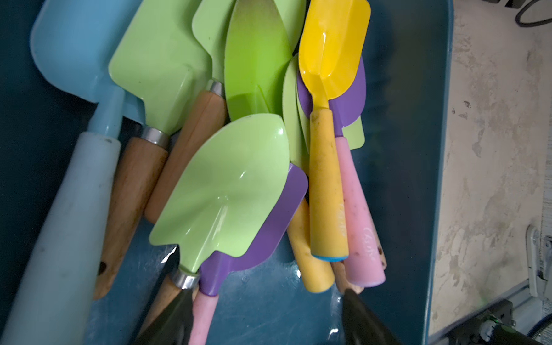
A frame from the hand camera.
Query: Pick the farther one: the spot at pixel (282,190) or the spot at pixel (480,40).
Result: The spot at pixel (480,40), by depth.
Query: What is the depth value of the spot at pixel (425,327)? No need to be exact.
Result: Maybe 17 centimeters.
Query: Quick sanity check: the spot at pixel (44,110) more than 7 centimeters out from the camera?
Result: yes
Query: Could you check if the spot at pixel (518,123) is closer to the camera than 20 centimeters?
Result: no
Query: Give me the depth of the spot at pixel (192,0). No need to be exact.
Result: Around 11 centimeters.
